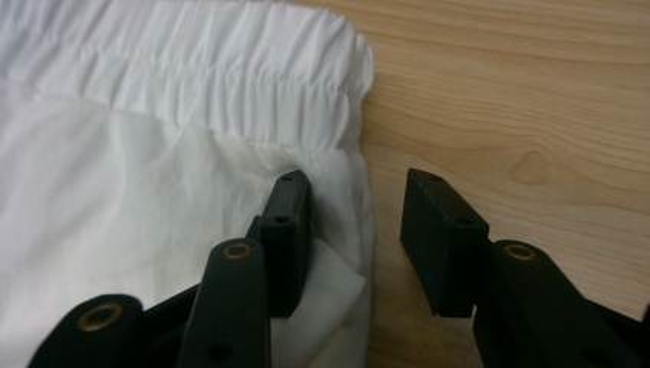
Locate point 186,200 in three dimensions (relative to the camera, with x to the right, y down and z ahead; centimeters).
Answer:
(-4.4, 0.5, 10.5)

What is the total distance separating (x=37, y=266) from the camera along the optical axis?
102mm

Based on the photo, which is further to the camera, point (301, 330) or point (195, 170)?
point (195, 170)

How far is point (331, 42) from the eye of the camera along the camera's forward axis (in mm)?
112

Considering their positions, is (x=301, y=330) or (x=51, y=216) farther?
(x=51, y=216)

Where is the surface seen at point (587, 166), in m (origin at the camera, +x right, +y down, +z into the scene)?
(0.091, -0.006, 0.115)

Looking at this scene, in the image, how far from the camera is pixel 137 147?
0.12 metres

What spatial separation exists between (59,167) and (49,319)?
0.182 feet

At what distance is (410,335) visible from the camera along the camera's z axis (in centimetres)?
9.8

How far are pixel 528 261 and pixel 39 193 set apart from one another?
14.9 centimetres

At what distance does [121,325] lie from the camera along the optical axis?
54 mm

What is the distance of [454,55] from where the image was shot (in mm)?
145

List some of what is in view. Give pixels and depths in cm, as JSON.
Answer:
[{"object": "waistband", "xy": [213, 69], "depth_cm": 13.0}]

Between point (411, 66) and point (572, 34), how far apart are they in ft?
0.23

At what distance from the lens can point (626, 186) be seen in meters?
0.11

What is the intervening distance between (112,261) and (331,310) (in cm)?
6.9

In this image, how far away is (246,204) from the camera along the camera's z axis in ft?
0.33

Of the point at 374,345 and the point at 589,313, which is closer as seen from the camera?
the point at 589,313
